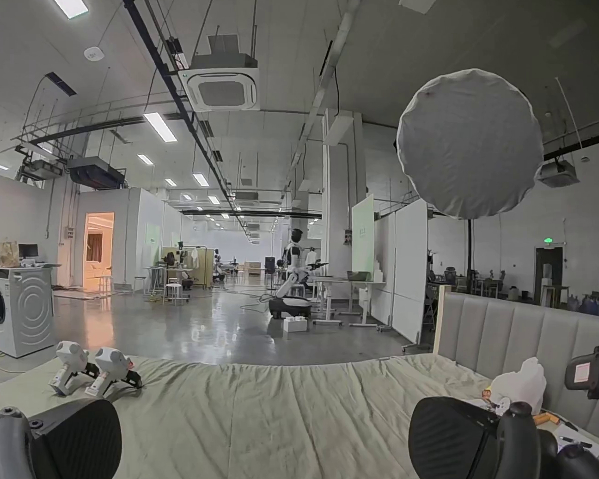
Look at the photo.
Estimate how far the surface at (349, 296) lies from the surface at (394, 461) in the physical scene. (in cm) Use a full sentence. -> The Euclidean distance from the surface at (394, 461) to the surface at (349, 296) measures 532 centimeters.
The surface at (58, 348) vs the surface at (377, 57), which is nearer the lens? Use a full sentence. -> Between the surface at (58, 348) and the surface at (377, 57), the one more in the foreground is the surface at (58, 348).
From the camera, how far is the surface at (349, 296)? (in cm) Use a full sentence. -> Relative to the camera, the surface at (349, 296) sits at a depth of 566 centimeters.
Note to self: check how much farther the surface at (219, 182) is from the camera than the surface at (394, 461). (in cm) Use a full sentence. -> Seen from the camera, the surface at (219, 182) lies further off than the surface at (394, 461) by about 730 centimeters.
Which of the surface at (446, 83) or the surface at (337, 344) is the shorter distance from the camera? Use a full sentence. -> Of the two, the surface at (446, 83) and the surface at (337, 344), the one nearest the camera is the surface at (446, 83).
